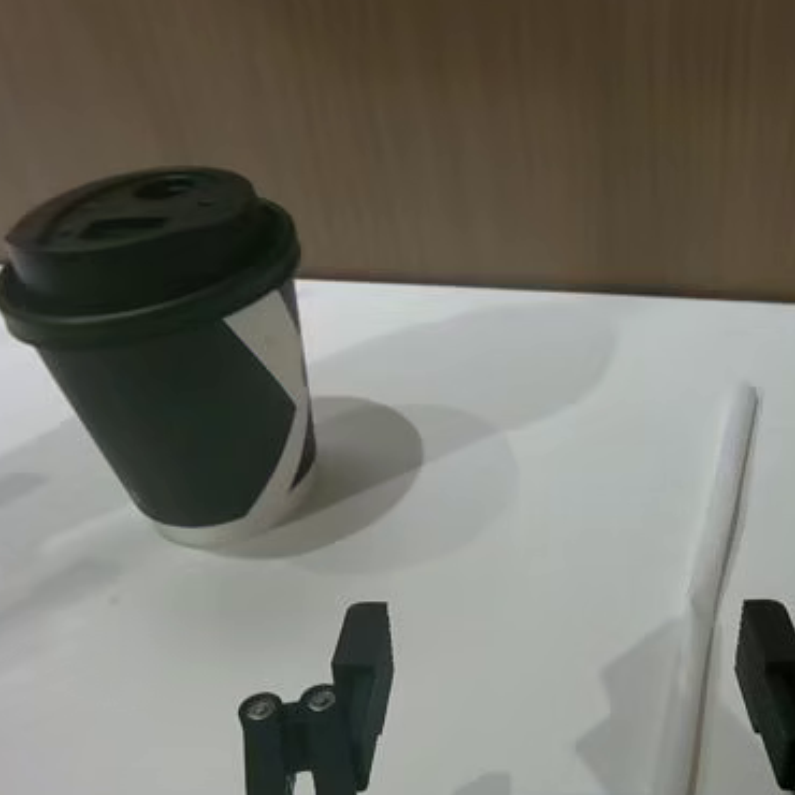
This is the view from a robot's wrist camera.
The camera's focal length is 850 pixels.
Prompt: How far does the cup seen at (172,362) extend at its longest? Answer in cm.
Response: 12.1cm

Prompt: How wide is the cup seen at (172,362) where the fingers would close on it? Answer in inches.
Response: 2.9in

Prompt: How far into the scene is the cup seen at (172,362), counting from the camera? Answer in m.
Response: 0.238m

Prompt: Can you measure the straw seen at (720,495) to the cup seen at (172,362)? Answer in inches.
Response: 7.2in

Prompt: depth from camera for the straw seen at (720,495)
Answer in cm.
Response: 29.5cm

